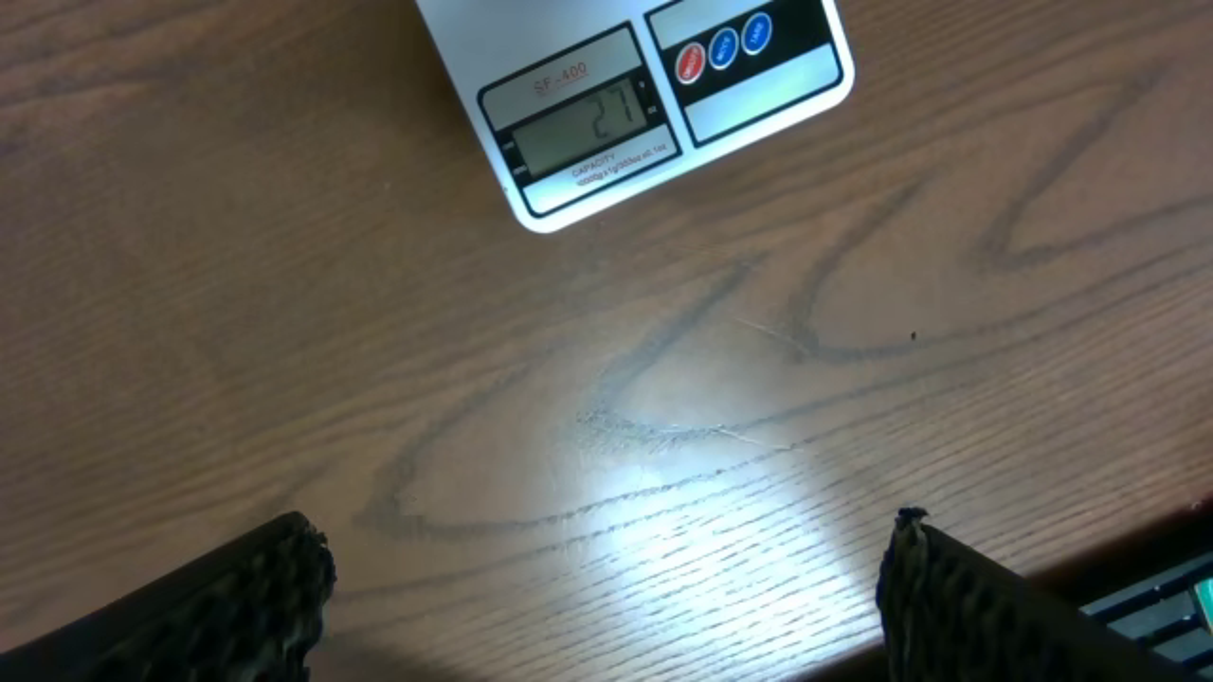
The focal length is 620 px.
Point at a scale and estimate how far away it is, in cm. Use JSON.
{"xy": [616, 88], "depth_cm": 24.5}
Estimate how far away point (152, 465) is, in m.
0.281
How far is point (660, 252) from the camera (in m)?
0.272
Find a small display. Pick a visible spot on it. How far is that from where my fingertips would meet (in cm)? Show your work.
Where the fingertips would meet: pixel (604, 559), depth ≈ 9.5 cm
Small display: pixel (599, 120), depth ≈ 24.8 cm
Ahead = object depth - fingertip depth = 24.8 - 9.5 = 15.3 cm
Right of the fingertips ≈ -0.4 cm
Down from the fingertips ≈ -12.3 cm
Distance = √(ahead² + right² + down²) = √(15.3² + (-0.4)² + (-12.3)²) = 19.6 cm
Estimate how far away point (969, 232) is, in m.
0.272
